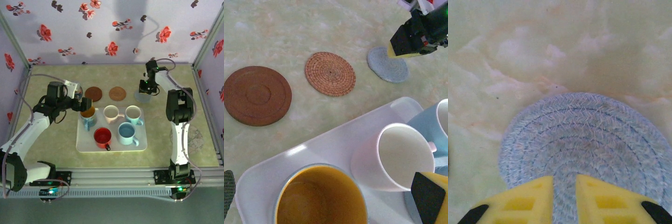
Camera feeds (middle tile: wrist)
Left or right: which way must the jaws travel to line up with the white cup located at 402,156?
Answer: Right
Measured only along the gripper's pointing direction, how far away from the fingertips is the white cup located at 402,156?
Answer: 5.2 inches
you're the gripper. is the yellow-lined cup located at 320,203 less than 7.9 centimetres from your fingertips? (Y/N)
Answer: N
